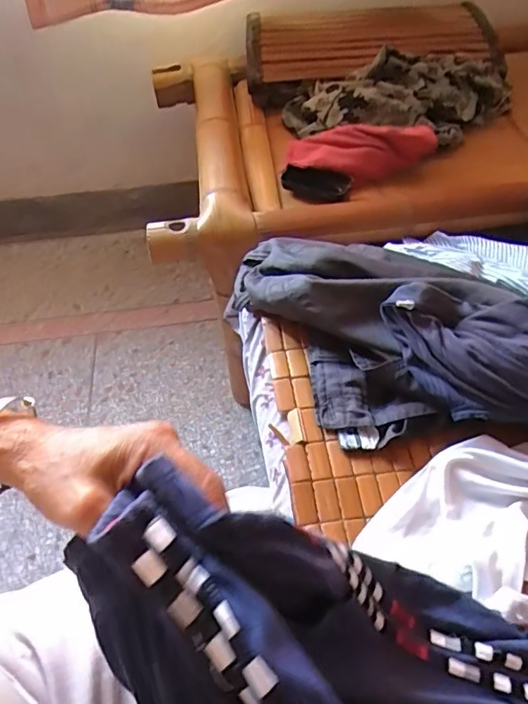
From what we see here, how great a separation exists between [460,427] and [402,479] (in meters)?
0.081

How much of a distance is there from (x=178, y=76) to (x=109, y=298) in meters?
0.556

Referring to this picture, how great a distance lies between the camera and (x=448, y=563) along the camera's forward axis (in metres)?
0.464

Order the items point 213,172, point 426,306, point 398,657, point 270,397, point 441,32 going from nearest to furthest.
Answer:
point 398,657 < point 426,306 < point 270,397 < point 213,172 < point 441,32

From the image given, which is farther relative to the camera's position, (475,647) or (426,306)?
(426,306)

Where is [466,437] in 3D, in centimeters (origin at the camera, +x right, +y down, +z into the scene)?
(20.5, 8.6, 52.2)

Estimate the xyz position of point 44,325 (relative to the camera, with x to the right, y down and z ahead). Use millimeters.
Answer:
(-531, -64, 1247)

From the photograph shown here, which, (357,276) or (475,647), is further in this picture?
(357,276)

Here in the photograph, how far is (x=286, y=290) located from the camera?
0.580 metres

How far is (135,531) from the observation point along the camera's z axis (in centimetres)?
22.6

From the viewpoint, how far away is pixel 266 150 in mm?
944

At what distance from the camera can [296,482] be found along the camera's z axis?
507 millimetres

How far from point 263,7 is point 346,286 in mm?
1012

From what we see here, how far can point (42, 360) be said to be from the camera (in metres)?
1.192

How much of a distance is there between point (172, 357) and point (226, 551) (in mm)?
978

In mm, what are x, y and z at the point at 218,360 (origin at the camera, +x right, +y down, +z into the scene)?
(-104, 20, 1183)

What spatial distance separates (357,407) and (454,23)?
0.975 m

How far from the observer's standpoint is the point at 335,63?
1114 mm

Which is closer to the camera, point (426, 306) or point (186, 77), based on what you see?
point (426, 306)

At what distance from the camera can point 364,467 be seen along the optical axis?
51.9 cm

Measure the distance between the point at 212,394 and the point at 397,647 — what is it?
0.782 metres

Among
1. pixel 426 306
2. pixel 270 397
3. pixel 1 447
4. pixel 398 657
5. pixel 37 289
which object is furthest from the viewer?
pixel 37 289

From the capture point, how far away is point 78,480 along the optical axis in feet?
0.829
